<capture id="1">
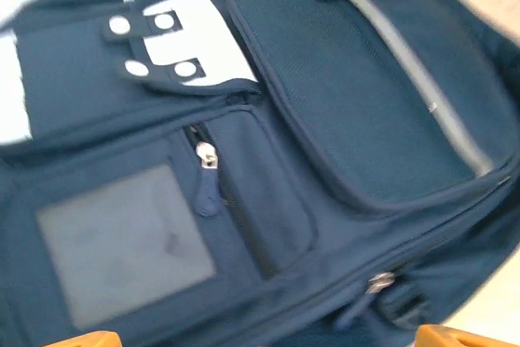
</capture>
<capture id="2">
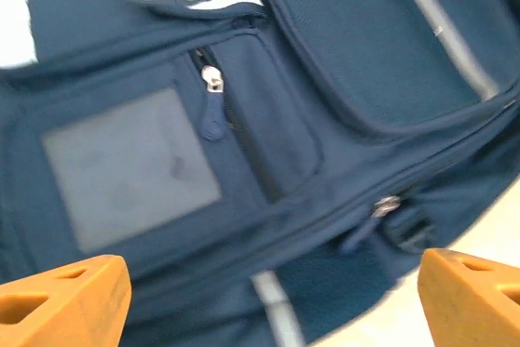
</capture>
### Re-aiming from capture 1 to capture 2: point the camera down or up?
Down

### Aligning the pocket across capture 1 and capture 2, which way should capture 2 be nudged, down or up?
Down

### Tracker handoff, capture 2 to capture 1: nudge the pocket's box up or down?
Down

